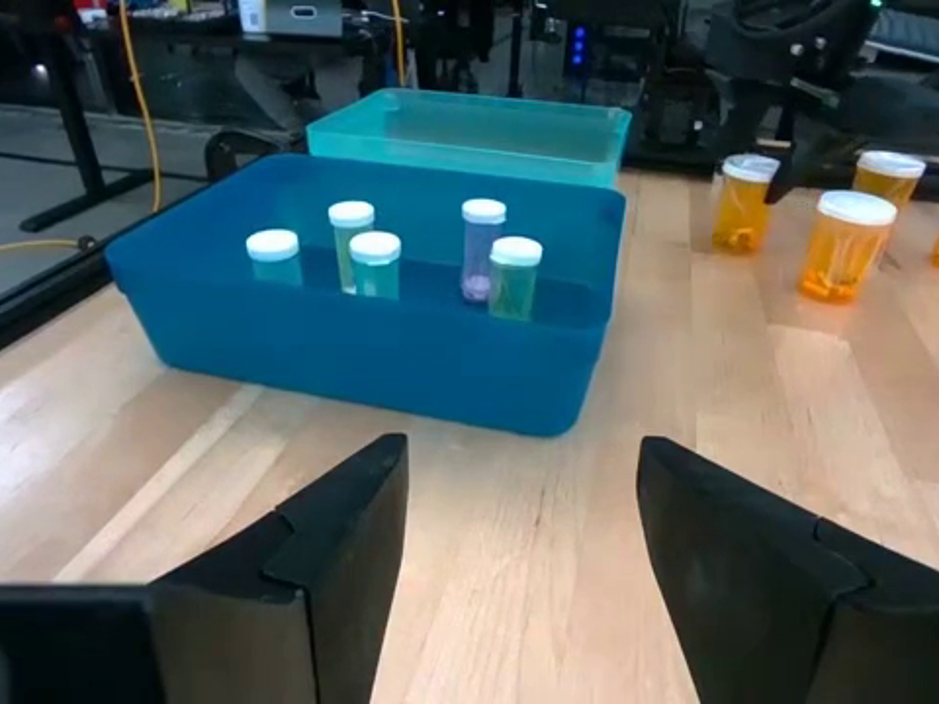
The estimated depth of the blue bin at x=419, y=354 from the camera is 29.9 cm.
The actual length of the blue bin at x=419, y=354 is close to 29.4 cm.
